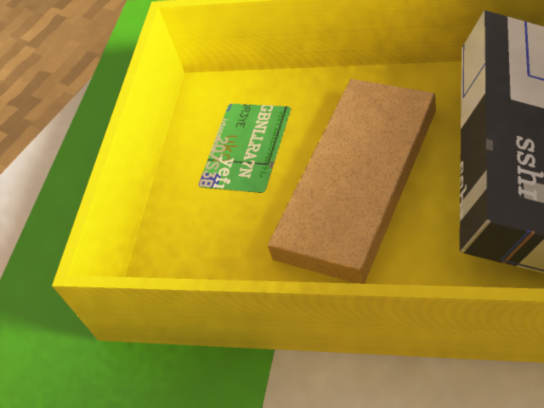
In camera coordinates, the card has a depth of 60.4 centimeters.
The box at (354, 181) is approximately 7.0 centimeters in width.
